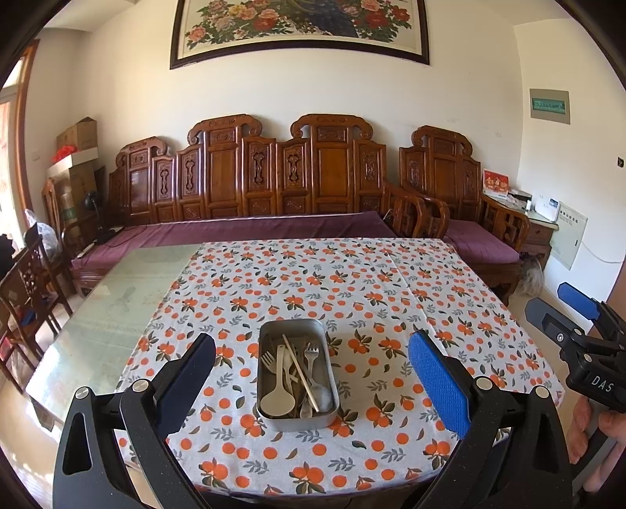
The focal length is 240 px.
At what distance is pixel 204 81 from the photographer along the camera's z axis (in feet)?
3.746

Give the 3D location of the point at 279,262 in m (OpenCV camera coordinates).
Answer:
(-0.104, -0.014, 0.763)

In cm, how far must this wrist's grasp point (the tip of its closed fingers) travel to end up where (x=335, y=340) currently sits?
37.7

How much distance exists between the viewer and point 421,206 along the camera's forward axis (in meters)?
0.959

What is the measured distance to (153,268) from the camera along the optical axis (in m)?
0.729

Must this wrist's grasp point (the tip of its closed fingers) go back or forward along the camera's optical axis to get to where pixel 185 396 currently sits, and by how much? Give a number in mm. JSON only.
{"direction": "back", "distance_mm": 53}

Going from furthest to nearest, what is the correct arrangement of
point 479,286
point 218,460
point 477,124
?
point 477,124 → point 479,286 → point 218,460

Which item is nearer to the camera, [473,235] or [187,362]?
[187,362]

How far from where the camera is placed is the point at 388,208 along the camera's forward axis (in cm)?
141.4

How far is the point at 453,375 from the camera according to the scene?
74 millimetres

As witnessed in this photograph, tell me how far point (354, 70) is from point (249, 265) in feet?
4.662

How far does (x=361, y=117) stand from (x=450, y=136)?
659 millimetres

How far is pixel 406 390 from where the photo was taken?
37.2cm

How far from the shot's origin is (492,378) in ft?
1.168

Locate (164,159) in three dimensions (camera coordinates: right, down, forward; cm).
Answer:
(-104.8, -75.4, 134.0)

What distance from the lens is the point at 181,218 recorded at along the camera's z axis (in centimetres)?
147.3

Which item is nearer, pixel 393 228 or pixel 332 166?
pixel 393 228

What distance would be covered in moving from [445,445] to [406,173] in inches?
60.67

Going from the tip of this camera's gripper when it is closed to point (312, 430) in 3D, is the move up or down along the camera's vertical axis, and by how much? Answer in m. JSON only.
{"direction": "down", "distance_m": 0.224}

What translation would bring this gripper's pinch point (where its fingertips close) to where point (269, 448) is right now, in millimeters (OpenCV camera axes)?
(-65, 242, 154)

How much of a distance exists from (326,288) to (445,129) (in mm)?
1532

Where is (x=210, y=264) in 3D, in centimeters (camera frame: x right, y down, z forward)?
(-33.9, -0.7, 75.1)

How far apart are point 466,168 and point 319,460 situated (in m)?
1.886

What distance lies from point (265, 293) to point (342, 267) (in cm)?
25.1

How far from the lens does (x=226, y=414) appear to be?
0.330m

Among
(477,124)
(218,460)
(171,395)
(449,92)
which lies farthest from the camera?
(477,124)

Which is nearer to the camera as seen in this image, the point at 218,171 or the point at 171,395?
the point at 171,395
